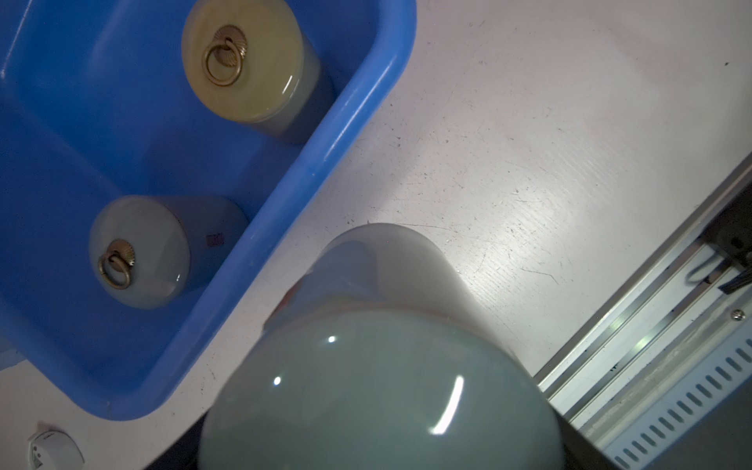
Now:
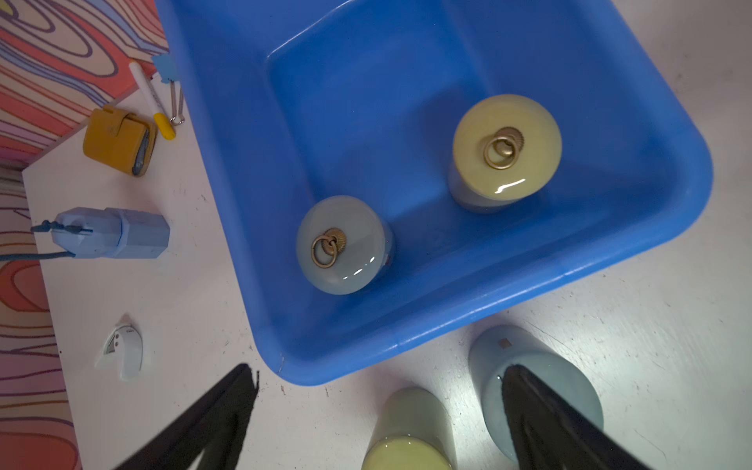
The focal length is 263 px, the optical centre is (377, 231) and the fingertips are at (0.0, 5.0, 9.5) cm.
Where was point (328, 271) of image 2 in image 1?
[131, 289]
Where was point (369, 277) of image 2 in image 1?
[177, 275]
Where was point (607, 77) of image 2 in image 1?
out of view
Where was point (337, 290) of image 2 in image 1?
[151, 303]
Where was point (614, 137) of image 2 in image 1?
out of view
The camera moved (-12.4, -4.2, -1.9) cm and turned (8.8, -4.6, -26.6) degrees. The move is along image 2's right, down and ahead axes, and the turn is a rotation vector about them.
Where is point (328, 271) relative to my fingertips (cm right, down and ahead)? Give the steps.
Same point in image 1: (131, 289)
Lens distortion: small
Without the rotation = (131, 289) rotated by (-8.8, 4.6, 26.6) degrees = (156, 218)
Parallax in x = 156 - 328 = -172 px
Pixels from centre = 156 - 377 = -221 px
Depth = (focal length * move right - pixels from centre * move ahead) / parallax = (263 * (-12.4) - (-221) * (-1.9)) / (-172) = (-3261.2 - 419.9) / (-172) = -3681.1 / (-172) = 21.4 cm
Right of the camera: about -3.9 cm
Down from the camera: about 3.1 cm
Offset = (right, down, depth) - fingertips = (-3.9, 3.1, 21.4) - (0.0, 5.0, 9.5) = (-3.9, -1.9, 11.9) cm
If I closed now, would that point be between the fingertips? no
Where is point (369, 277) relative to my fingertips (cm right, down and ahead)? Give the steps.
Same point in image 1: (177, 275)
Lens distortion: small
Without the rotation = (177, 275) rotated by (-8.8, 4.6, 26.6) degrees = (199, 226)
Parallax in x = 199 - 369 = -170 px
Pixels from centre = 199 - 377 = -178 px
Depth = (focal length * move right - pixels from centre * move ahead) / parallax = (263 * (-12.4) - (-178) * (-1.9)) / (-170) = (-3261.2 - 338.2) / (-170) = -3599.4 / (-170) = 21.2 cm
Right of the camera: about -0.6 cm
Down from the camera: about 3.5 cm
Offset = (right, down, depth) - fingertips = (-0.6, 3.5, 21.2) - (0.0, 5.0, 9.5) = (-0.6, -1.5, 11.7) cm
If I closed now, would that point be between the fingertips? no
